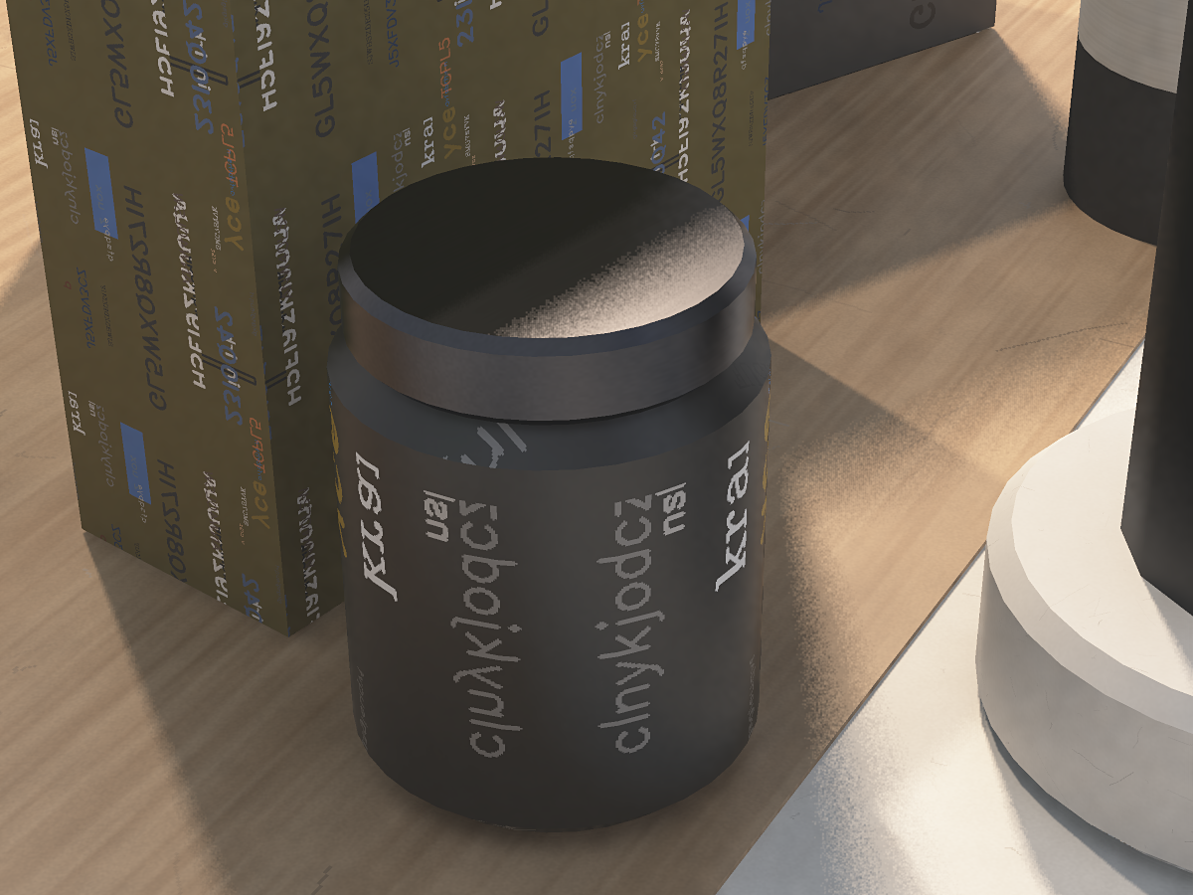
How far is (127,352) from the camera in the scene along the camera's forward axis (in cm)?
44.9

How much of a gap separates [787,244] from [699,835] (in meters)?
0.219

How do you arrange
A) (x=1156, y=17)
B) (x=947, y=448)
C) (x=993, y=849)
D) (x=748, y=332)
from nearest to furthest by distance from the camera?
(x=748, y=332)
(x=993, y=849)
(x=947, y=448)
(x=1156, y=17)

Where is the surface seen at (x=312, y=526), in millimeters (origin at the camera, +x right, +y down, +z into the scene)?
(-53, 15, 449)

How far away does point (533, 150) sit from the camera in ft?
1.522

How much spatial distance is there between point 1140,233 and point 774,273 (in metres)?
0.091

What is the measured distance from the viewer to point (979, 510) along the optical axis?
0.491 m

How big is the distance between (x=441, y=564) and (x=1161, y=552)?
0.122m

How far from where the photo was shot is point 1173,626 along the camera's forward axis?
1.313ft

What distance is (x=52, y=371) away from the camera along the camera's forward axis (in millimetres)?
541

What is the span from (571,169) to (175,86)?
0.068 metres

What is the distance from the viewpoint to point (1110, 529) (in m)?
0.424

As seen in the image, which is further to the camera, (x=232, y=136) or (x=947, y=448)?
(x=947, y=448)

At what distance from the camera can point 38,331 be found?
1.827ft

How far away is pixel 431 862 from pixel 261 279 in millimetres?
103

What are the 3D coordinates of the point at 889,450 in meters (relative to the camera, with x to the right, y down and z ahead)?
(0.062, 0.001, 0.510)

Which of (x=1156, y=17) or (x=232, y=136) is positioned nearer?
(x=232, y=136)

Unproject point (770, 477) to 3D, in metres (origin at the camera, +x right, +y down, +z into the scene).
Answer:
(0.036, 0.006, 0.502)

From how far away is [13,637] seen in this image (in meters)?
0.457

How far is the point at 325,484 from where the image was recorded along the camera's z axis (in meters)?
0.448

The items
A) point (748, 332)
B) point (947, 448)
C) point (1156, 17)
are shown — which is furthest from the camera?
point (1156, 17)

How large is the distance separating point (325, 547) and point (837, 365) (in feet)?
0.462
